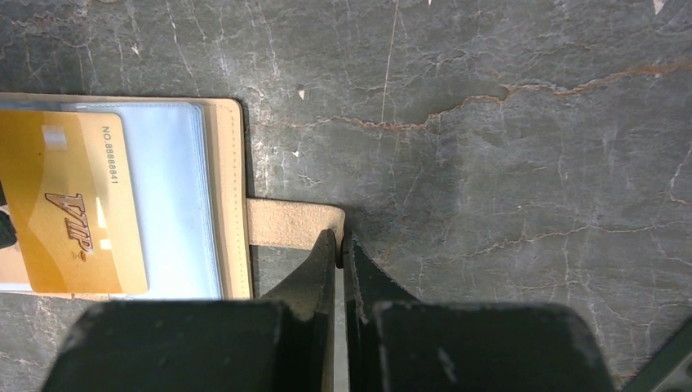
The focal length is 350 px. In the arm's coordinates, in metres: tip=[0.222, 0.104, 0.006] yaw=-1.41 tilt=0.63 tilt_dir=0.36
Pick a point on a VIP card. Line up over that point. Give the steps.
VIP card: at (74, 205)
Going straight down, the gripper lands at: (341, 233)
Error right in the picture ≈ -0.118 m
Error up in the picture ≈ 0.012 m
Picture right, in the arm's axes = (cos(yaw), sin(yaw)) = (cos(-1.41), sin(-1.41)) = (0.160, -0.987)
Picture up, in the arm's axes = (-sin(yaw), cos(yaw)) = (0.987, 0.160)
Move = error right · picture right + error up · picture up = -0.118 · (0.160, -0.987) + 0.012 · (0.987, 0.160) = (-0.007, 0.118) m
New position = tip + move = (0.222, 0.104) + (-0.007, 0.118) = (0.215, 0.222) m
Distance to move = √((-0.007)² + 0.118²) = 0.118 m
Lined up before moving (within 0.02 m)? 0.118 ≥ 0.02, so no
